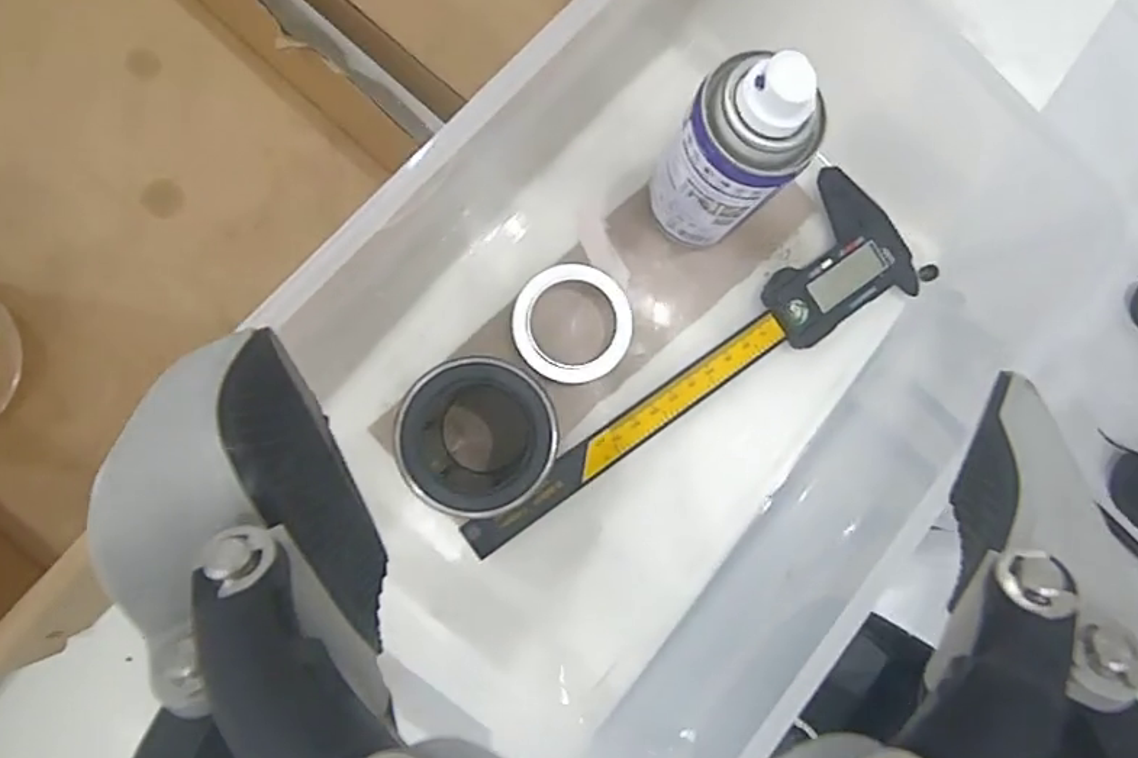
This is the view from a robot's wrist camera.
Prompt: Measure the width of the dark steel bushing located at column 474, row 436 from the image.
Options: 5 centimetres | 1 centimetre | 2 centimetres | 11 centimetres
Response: 5 centimetres

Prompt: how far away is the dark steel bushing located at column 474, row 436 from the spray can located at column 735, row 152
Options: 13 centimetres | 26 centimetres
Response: 13 centimetres

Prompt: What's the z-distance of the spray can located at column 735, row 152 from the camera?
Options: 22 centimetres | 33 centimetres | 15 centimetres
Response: 22 centimetres

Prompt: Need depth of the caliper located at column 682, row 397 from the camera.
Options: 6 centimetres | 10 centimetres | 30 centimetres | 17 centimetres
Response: 30 centimetres

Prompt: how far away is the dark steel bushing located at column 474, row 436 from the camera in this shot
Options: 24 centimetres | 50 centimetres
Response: 24 centimetres

